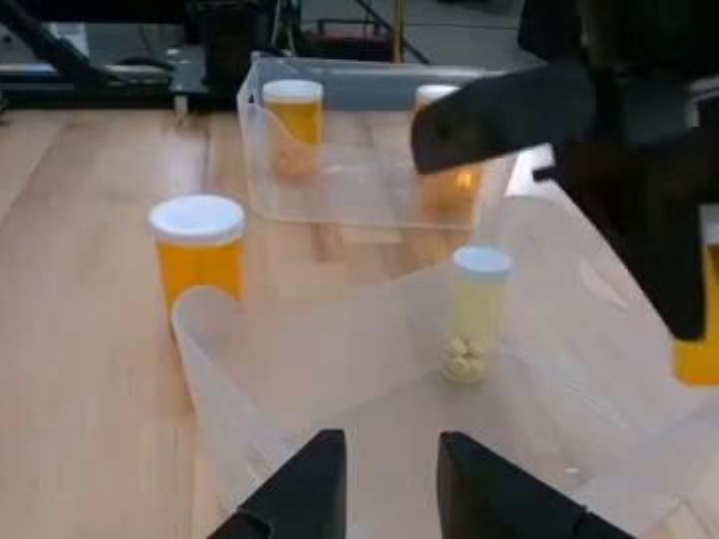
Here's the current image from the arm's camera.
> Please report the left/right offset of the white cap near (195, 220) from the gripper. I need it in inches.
left: 3.1
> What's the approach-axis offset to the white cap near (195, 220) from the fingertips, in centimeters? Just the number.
21.4
